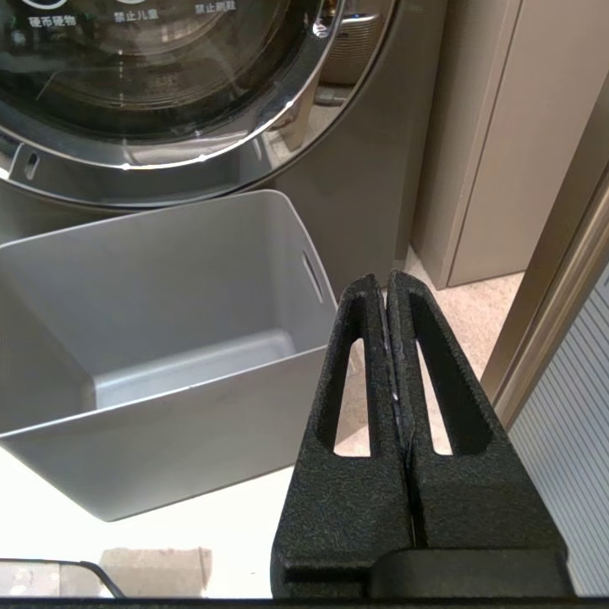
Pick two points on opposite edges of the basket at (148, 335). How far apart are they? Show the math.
Real span ≈ 36.6 cm
Edges: (120, 217), (187, 498)
Apparent span = √((187 - 120)² + (498 - 217)²) = 289 px
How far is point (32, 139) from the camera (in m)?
0.547
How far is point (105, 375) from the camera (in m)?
0.824
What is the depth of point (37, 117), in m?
0.545
